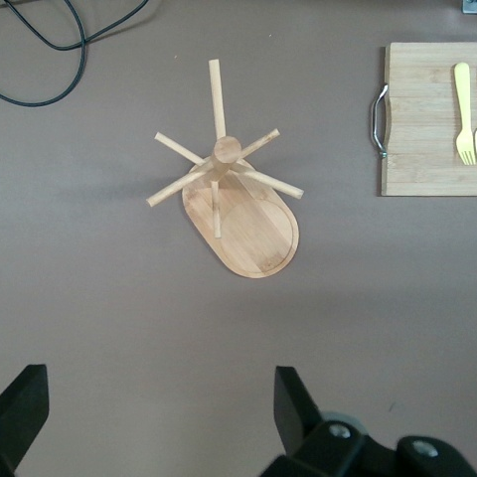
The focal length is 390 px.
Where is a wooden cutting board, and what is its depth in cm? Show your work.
Pixel: (423, 164)
Endpoints: (440, 43), (440, 195)
Size in the image = 195 - 43 = 152 px
Actual size ~ 23.7 cm
Depth = focal length * actual size / size in the image = 390 * 23.7 / 152 = 60.8 cm
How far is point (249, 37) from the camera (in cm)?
61.5
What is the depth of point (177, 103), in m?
0.622
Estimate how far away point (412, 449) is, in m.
0.096
